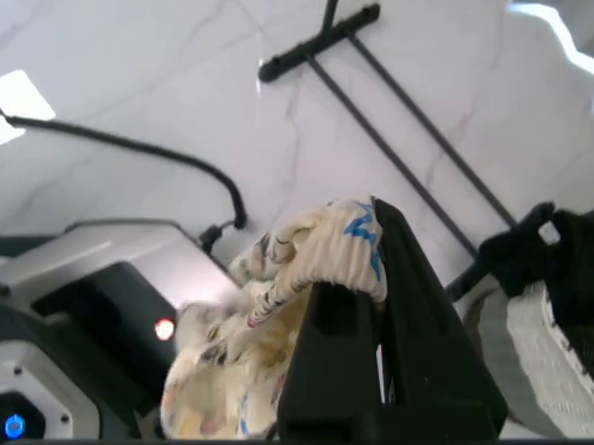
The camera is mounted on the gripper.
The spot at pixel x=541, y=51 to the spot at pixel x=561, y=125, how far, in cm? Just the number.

24.6

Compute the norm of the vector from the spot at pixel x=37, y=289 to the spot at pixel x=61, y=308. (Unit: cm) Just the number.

4.2

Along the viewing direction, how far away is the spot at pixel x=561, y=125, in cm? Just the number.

109.4

